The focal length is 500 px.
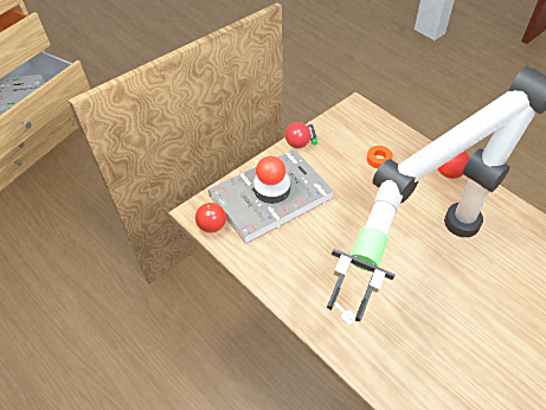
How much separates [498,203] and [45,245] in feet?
5.413

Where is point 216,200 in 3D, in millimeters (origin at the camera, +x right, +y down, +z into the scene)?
(-129, -9, 1197)

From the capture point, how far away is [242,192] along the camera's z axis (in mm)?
1193

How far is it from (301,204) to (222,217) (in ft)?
0.604

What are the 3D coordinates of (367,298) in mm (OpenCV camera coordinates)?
(169, 165, 879)

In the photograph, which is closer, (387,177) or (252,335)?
(387,177)

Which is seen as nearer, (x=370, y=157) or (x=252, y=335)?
(x=370, y=157)

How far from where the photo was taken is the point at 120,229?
6.778ft

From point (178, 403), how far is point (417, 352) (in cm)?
94.6

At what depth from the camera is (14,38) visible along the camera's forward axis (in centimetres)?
189.2

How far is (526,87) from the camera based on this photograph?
0.887 metres

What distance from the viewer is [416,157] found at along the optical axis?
980mm

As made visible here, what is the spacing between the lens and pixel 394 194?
97.2cm

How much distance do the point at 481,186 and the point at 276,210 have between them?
1.480 ft

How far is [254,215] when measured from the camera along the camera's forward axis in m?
1.150

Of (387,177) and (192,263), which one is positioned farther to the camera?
(192,263)

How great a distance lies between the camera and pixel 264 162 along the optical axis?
1.120 meters
